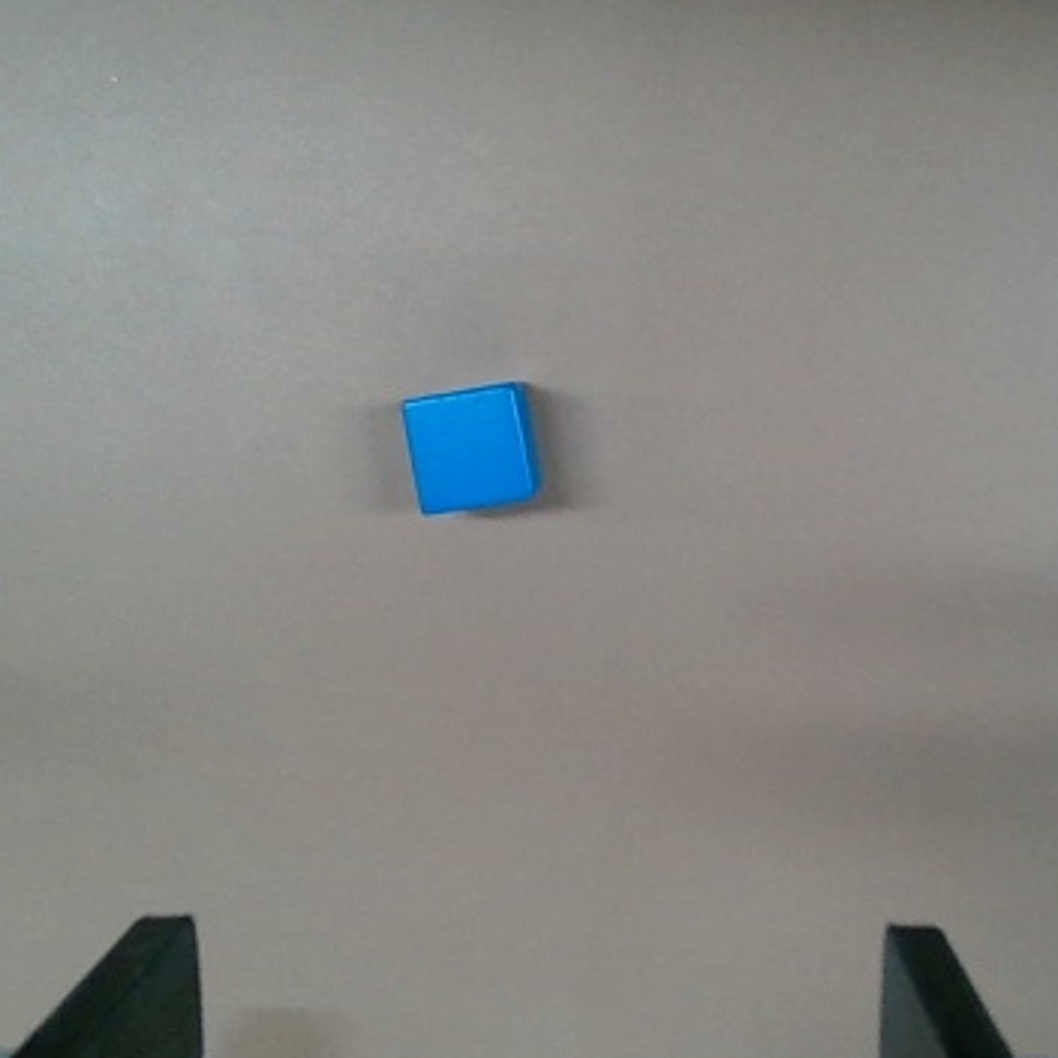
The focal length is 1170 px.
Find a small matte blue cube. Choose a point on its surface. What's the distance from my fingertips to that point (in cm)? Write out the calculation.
Where the fingertips would meet: pixel (553, 954), depth ≈ 16.4 cm
Small matte blue cube: pixel (473, 437), depth ≈ 49.2 cm
Ahead = object depth − fingertip depth = 49.2 − 16.4 = 32.8 cm
Right of the fingertips ≈ -5.5 cm
Down from the fingertips ≈ -9.9 cm
Straight-line distance = √(ahead² + right² + down²) = √(32.8² + (-5.5)² + (-9.9)²) = 34.7 cm
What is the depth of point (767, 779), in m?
0.564
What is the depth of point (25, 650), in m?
0.558
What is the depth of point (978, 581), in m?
0.549
